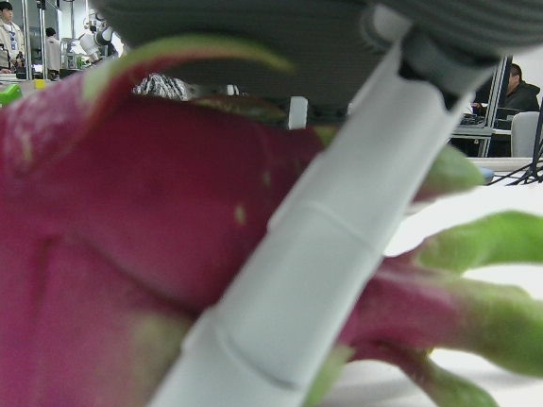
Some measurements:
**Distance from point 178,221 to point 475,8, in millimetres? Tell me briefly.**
The Euclidean distance from point 475,8 to point 178,221 measures 65 mm.

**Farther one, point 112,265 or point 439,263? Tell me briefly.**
Given point 112,265 and point 439,263, the farther one from the lens is point 439,263.

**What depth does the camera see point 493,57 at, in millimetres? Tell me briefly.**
From where the picture was taken, point 493,57 is about 81 mm away.

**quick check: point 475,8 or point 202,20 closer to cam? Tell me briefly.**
Of the two, point 475,8 and point 202,20, the one nearest the camera is point 475,8.

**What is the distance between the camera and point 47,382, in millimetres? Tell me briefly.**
From where the picture was taken, point 47,382 is about 82 mm away.

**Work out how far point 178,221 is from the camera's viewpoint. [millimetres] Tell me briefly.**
The distance between the lens and point 178,221 is 85 mm.

